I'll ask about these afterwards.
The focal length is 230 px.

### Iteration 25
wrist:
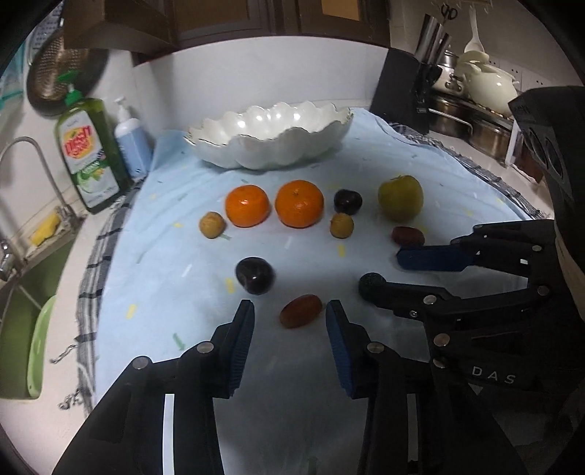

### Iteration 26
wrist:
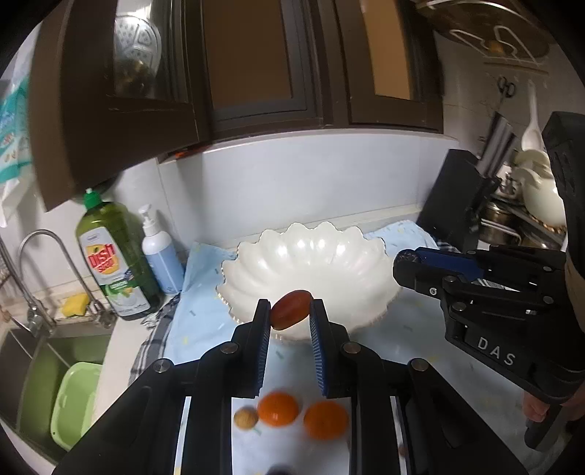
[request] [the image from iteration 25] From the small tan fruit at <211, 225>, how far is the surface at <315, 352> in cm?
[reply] 14.9 centimeters.
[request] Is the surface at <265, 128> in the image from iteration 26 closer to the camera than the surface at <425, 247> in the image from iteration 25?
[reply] Nope.
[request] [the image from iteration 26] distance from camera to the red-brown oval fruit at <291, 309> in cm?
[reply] 11.8 centimeters.
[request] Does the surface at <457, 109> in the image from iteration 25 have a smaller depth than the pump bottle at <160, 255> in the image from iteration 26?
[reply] Nope.
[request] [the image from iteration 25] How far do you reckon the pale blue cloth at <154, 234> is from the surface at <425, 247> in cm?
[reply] 26.9 centimeters.
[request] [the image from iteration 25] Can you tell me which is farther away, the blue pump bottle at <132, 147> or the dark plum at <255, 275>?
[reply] The blue pump bottle.
